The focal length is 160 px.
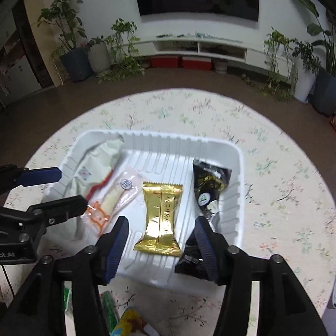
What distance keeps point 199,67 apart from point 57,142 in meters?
1.859

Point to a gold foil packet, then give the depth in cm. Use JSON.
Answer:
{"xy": [160, 219], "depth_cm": 16.8}

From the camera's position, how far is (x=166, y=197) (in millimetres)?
179

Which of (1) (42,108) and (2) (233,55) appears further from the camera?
(1) (42,108)

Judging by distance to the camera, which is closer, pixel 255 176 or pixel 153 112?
pixel 255 176

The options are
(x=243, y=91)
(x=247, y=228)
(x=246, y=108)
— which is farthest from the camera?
(x=243, y=91)

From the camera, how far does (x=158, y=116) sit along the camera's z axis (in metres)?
0.312

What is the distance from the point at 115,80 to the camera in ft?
5.506

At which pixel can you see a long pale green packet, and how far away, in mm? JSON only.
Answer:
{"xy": [99, 160], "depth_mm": 208}

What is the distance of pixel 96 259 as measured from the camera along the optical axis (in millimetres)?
60

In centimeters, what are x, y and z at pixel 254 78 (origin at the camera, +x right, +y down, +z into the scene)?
(102.8, -107.0, 145.0)

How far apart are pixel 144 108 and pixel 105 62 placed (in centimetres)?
210.2

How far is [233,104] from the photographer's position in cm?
32.6

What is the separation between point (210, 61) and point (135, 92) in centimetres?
97.5

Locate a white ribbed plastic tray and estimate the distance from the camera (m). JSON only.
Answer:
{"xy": [233, 180], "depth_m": 0.192}

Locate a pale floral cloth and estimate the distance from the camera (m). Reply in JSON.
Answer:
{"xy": [276, 165], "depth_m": 0.228}

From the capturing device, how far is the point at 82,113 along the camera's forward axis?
4.318 feet

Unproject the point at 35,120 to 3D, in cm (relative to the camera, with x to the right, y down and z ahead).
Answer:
(-177.4, -68.6, 150.9)

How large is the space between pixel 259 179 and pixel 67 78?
3.268 meters

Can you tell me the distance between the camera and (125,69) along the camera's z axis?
1656 millimetres

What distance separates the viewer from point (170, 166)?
0.228 metres

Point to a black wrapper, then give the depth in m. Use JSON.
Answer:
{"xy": [208, 186], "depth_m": 0.172}
